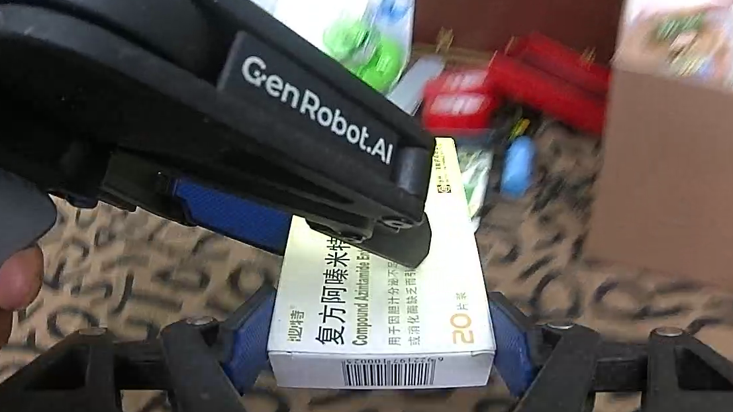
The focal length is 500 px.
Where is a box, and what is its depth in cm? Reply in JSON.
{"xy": [383, 319], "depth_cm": 11.8}
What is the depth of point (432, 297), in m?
0.124
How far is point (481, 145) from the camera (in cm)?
33.2
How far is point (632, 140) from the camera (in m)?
0.201
